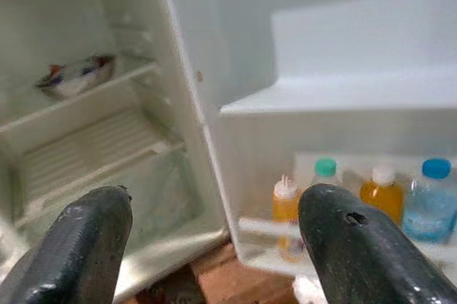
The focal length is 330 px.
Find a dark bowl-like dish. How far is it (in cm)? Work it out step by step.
Location: (75, 76)
Endpoints: (36, 87), (114, 68)
Span in the image = √((114 − 36)² + (87 − 68)²) = 80 px
Real span ≈ 13.7 cm
Depth = focal length × real span / span in the image = 330 × 13.7 / 80 = 56.5 cm
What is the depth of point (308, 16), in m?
0.403
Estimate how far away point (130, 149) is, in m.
0.723
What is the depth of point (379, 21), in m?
0.370
